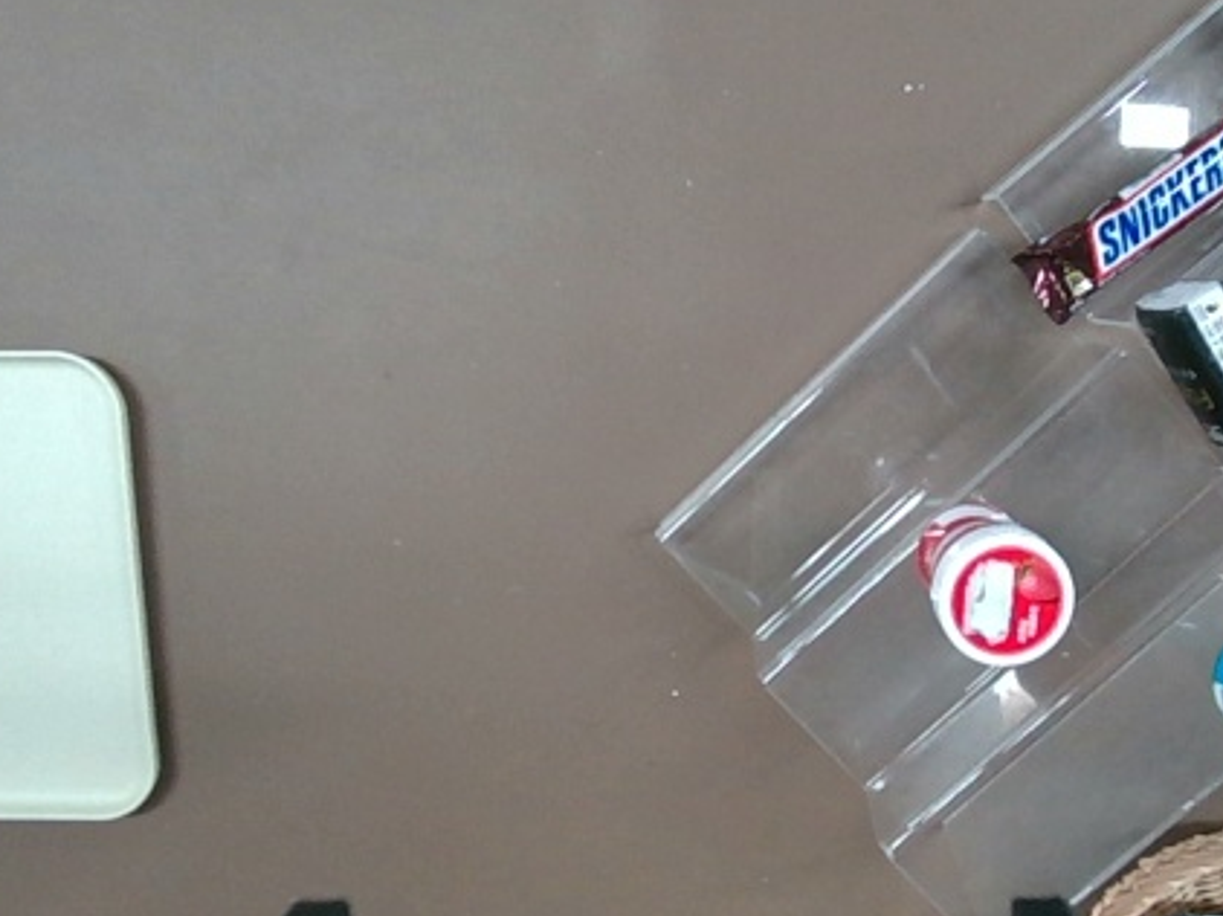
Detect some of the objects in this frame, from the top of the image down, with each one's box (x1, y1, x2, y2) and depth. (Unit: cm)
- clear plastic bin: [658, 235, 1095, 644]; 60.1 cm
- white red-lidded jar: [916, 504, 1075, 667]; 40.8 cm

